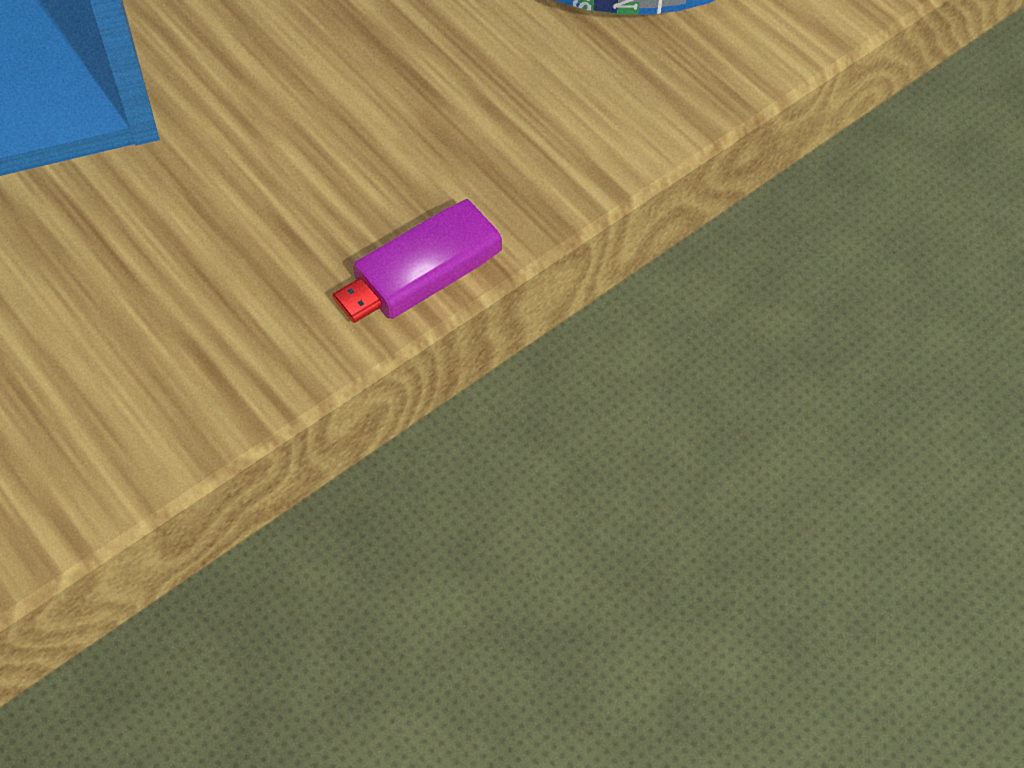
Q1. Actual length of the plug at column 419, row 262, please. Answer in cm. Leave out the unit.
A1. 4

